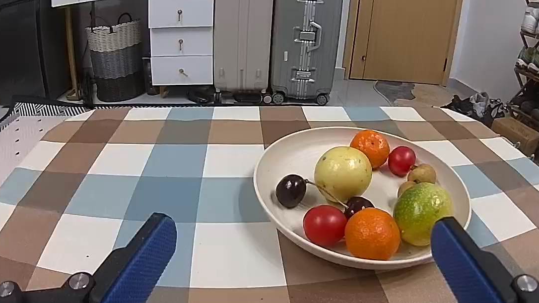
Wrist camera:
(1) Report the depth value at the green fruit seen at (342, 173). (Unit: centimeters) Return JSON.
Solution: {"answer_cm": 27.4}
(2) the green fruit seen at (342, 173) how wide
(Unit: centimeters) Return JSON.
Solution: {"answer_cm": 5.4}
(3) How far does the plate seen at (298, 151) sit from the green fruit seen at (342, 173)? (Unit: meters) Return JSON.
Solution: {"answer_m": 0.096}
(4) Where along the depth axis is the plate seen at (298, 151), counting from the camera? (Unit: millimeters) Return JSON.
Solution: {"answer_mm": 360}
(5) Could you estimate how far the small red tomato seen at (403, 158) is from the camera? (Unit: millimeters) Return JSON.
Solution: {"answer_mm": 335}
